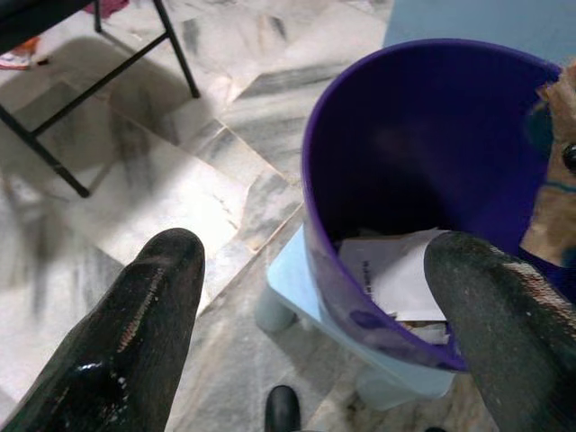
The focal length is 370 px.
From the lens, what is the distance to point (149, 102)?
1.010m

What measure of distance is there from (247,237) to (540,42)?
63.7cm

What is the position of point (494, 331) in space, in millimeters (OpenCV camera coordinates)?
(40, 23, 72)

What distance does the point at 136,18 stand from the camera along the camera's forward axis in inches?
45.39

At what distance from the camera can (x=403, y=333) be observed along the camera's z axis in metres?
0.193

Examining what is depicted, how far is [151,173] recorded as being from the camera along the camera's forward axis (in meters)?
0.915

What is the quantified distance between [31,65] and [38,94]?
0.396 ft

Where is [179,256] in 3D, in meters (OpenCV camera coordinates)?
(-0.026, 0.009, 0.084)

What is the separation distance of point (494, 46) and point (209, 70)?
910 mm

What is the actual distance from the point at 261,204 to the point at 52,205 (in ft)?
1.640

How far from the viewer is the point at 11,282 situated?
79.0 cm

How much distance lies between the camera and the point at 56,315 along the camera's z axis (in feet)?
2.496

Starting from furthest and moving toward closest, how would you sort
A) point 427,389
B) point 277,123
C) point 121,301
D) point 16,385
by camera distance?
point 277,123
point 16,385
point 427,389
point 121,301

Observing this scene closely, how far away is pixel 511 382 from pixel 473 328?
1.4cm

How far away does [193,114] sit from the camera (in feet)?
3.272

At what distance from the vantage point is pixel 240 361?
0.729 m

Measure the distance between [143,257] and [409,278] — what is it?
44.4cm

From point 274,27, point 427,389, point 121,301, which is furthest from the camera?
point 274,27

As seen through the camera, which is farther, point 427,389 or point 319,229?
point 427,389

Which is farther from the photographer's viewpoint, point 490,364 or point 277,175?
point 277,175

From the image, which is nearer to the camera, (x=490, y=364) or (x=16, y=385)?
(x=490, y=364)

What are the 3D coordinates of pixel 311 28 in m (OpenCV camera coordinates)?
(0.069, -0.604, 1.168)

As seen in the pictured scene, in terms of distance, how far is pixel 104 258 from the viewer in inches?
32.21
